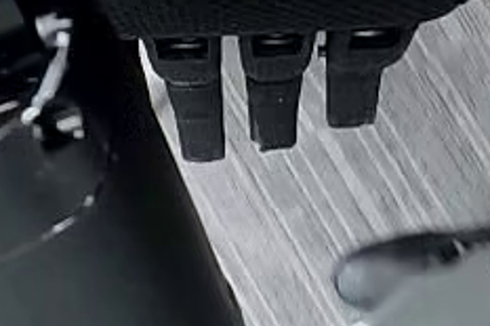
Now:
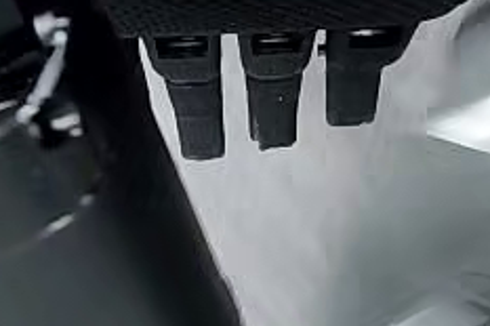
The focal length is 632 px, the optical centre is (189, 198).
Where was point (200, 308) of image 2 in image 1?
on the gripper
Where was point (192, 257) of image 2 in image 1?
on the gripper
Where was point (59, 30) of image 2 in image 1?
on the gripper
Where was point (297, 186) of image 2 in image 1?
out of view
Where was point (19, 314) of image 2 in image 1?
on the gripper
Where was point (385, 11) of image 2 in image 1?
on the gripper
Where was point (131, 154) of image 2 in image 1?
on the gripper
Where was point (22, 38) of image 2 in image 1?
on the gripper
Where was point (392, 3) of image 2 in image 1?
on the gripper
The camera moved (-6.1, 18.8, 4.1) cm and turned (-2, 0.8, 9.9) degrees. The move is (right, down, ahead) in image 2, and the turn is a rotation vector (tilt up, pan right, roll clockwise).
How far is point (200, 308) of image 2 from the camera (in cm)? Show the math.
Same point in image 1: it moves with the camera, so can't triangulate
Estimated depth: about 7.6 cm
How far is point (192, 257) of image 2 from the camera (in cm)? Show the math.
Same point in image 1: it moves with the camera, so can't triangulate
Estimated depth: about 7.6 cm
